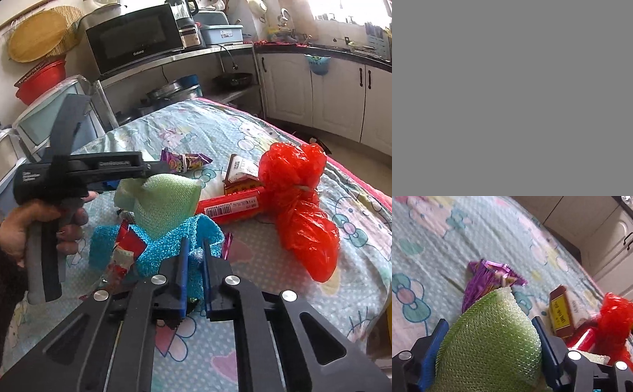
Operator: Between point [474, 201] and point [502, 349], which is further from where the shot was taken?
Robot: point [474, 201]
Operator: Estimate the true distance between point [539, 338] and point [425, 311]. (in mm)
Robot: 98 mm
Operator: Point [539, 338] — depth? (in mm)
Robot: 97 mm
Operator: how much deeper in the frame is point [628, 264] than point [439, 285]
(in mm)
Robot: 683 mm
